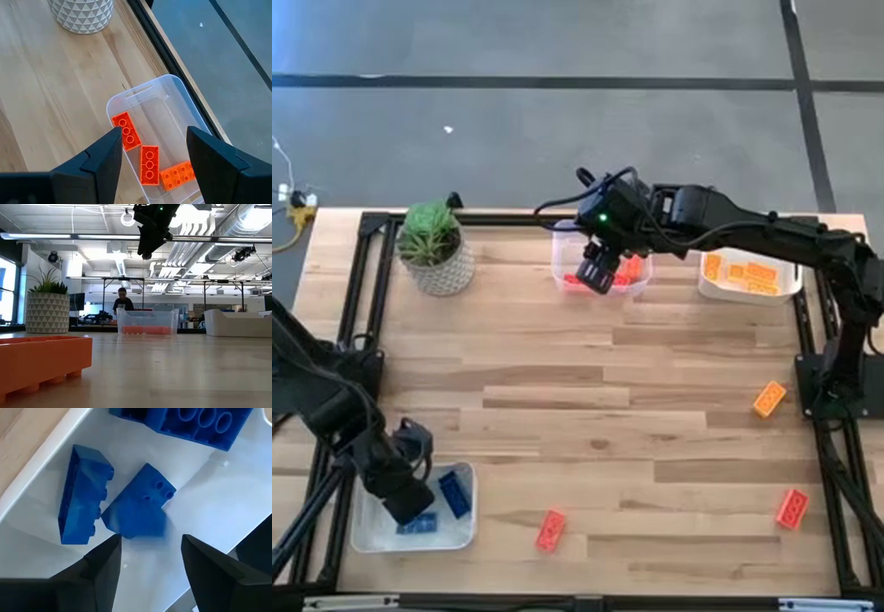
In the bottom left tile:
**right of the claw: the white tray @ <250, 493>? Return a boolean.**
true

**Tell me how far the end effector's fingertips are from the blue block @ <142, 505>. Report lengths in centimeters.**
~5.5 centimeters

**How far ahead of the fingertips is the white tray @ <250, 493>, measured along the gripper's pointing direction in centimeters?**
~5.1 centimeters

